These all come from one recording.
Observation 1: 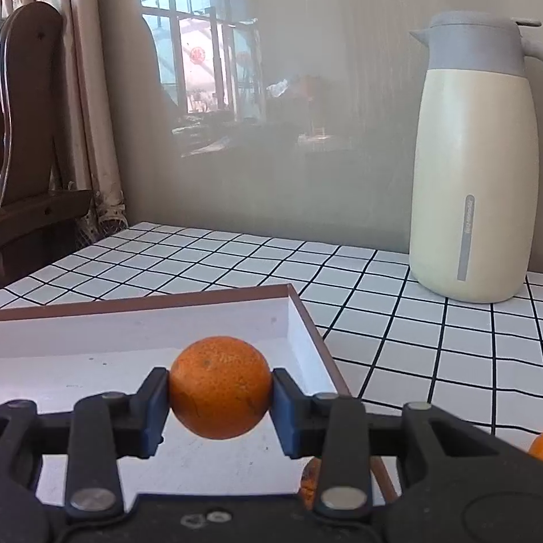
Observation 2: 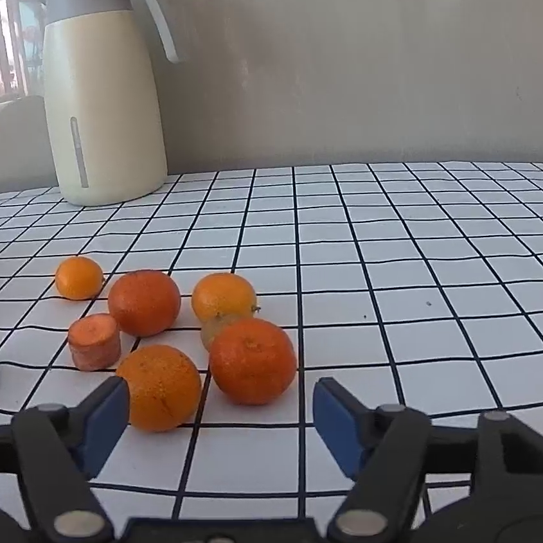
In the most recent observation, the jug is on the left.
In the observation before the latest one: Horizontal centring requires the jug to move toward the left.
